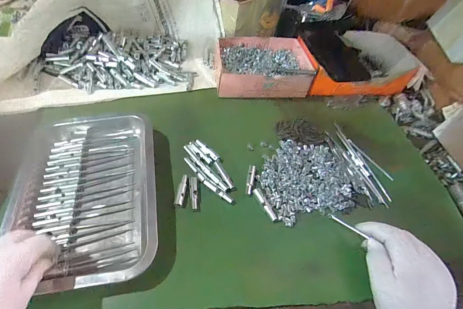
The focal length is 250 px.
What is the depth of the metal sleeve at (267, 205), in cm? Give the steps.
Edges: (254, 188), (276, 221)
Actual size ≈ 5.6 cm
Size in the image = √((276 - 254)² + (221 - 188)²) = 40 px
Distance from the camera = focal length × actual size / size in the image = 250 × 5.6 / 40 = 35.0 cm
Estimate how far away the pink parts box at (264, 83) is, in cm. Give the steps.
Edges: (214, 67), (314, 67)
Actual size ≈ 20.5 cm
Size in the image = 314 - 214 = 100 px
Distance from the camera = focal length × actual size / size in the image = 250 × 20.5 / 100 = 51.2 cm
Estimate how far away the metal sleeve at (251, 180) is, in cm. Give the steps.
Edges: (253, 165), (248, 195)
Actual size ≈ 4.6 cm
Size in the image = √((253 - 248)² + (195 - 165)²) = 30 px
Distance from the camera = focal length × actual size / size in the image = 250 × 4.6 / 30 = 38.3 cm
